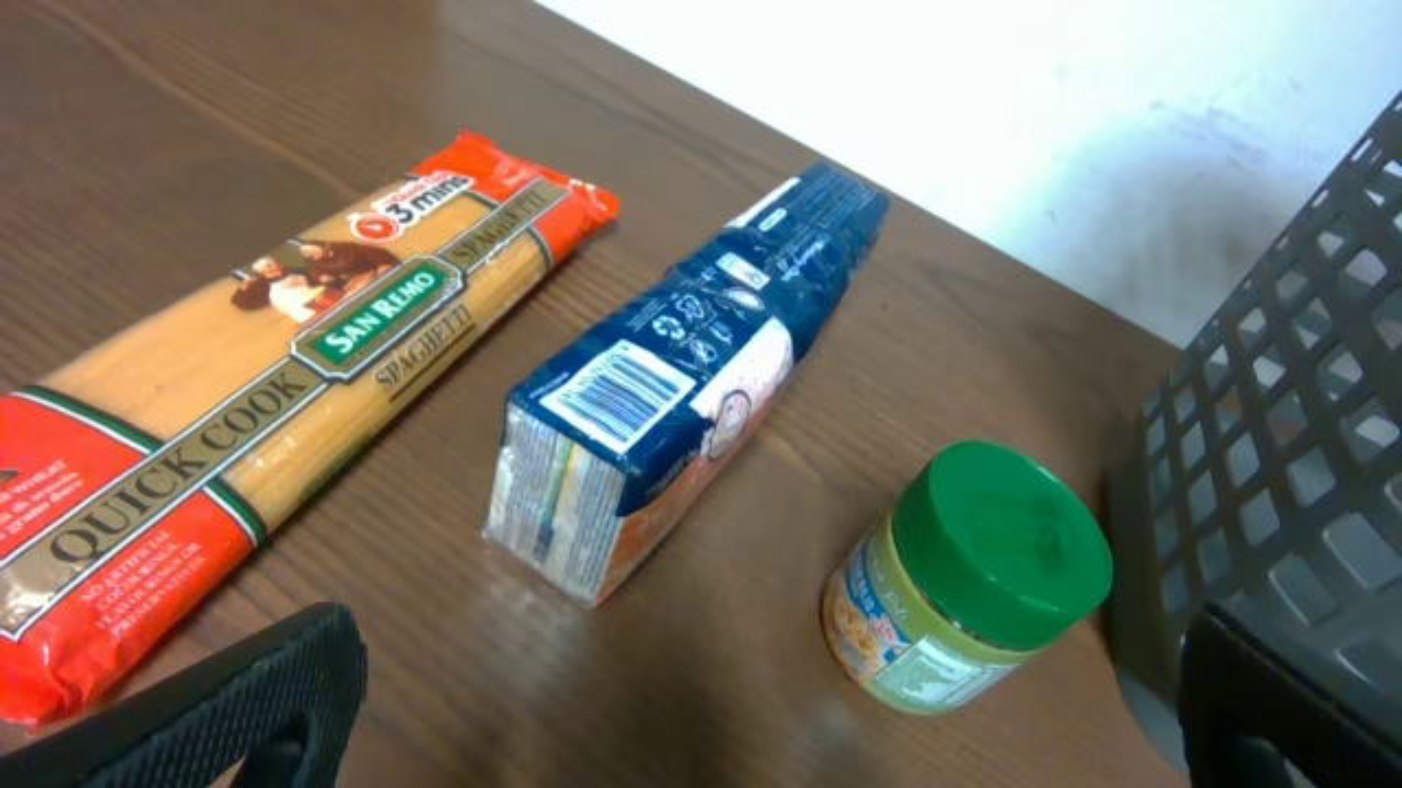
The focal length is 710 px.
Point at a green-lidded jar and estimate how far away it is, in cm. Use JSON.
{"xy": [960, 587], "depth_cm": 21.5}
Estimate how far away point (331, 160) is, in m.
0.38
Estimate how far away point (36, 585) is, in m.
0.17
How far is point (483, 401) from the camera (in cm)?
30.0
